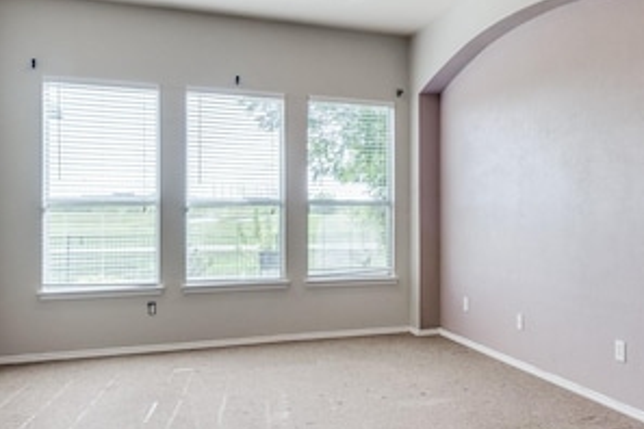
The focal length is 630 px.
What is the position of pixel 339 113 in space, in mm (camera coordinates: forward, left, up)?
(6340, -203, 1011)

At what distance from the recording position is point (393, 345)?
5857 millimetres

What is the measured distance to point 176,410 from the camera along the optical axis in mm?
4185

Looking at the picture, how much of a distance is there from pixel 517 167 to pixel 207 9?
3.12 metres

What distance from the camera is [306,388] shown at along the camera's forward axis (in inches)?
179

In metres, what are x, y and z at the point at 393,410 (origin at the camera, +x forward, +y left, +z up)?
(4.01, -0.47, -1.25)

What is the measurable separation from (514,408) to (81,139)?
4172 mm

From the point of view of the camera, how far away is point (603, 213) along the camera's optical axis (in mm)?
3953

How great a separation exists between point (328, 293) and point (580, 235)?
2.76 m

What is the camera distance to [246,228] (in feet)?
19.9

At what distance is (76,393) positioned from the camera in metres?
4.65

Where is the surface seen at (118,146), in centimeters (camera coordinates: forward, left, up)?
(579, 174, 60)

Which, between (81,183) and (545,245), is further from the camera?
(81,183)

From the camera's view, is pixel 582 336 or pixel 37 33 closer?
pixel 582 336

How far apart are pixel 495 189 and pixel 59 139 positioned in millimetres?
3738

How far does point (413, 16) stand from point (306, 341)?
3.23 metres

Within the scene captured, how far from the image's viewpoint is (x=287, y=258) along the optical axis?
242 inches

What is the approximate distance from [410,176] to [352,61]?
1.30m

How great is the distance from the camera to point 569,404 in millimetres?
3997

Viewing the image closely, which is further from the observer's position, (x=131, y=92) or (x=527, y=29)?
(x=131, y=92)

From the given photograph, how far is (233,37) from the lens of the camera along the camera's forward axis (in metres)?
6.02
